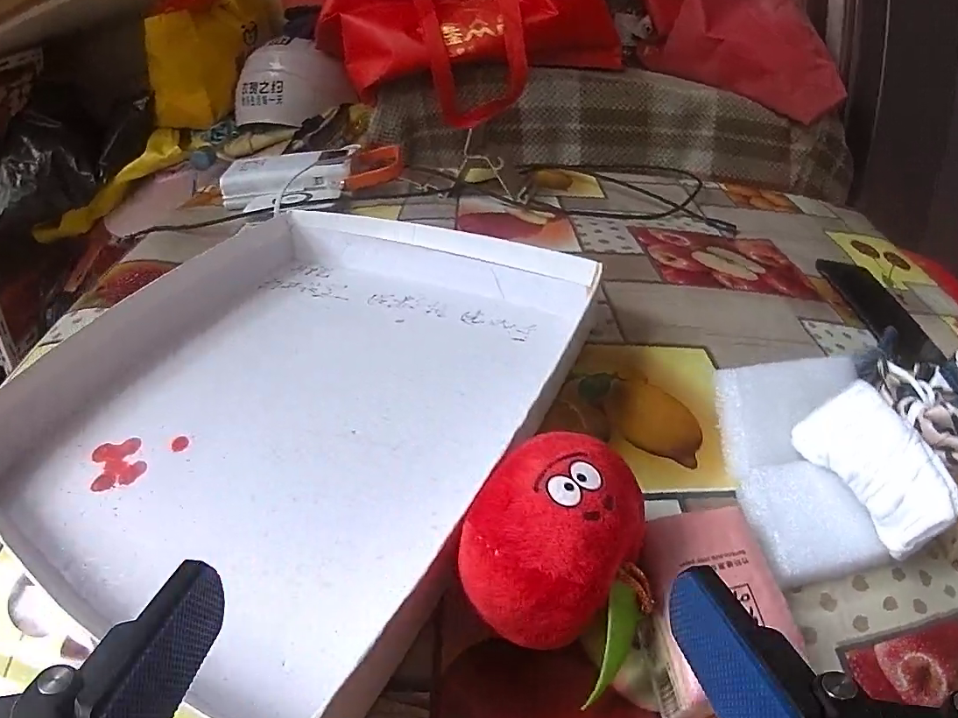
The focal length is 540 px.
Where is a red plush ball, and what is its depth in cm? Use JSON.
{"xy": [552, 524], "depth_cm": 13.7}
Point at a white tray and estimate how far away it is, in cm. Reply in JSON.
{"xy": [348, 374], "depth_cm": 28.5}
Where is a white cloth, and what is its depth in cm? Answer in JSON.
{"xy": [854, 437], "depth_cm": 17.6}
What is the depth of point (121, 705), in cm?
6.3
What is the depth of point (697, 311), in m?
0.34
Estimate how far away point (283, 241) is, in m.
0.39
